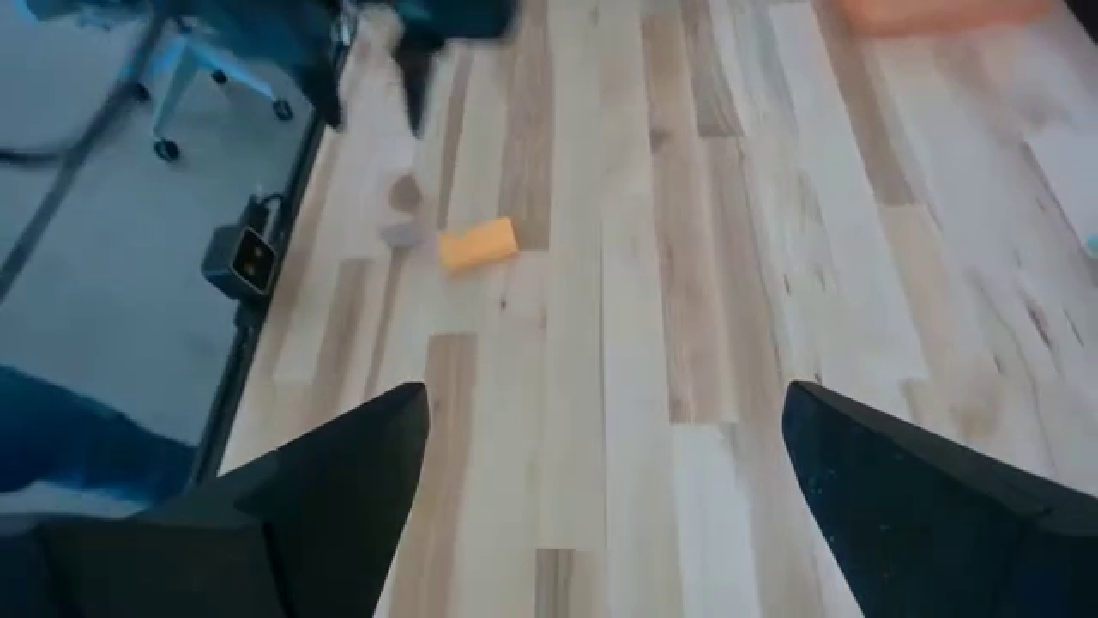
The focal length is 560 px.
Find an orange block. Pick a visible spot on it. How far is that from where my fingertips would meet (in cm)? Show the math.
Where the fingertips would meet: at (609, 408), depth ≈ 10.9 cm
Orange block: at (474, 248), depth ≈ 44.6 cm
Forward = object depth − fingertip depth = 44.6 − 10.9 = 33.7 cm
Right of the fingertips ≈ -7.5 cm
Down from the fingertips ≈ -7.1 cm
Distance = √(forward² + right² + down²) = √(33.7² + (-7.5)² + (-7.1)²) = 35.2 cm
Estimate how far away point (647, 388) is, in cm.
38.8
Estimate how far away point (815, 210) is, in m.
0.445
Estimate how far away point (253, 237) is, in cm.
43.9
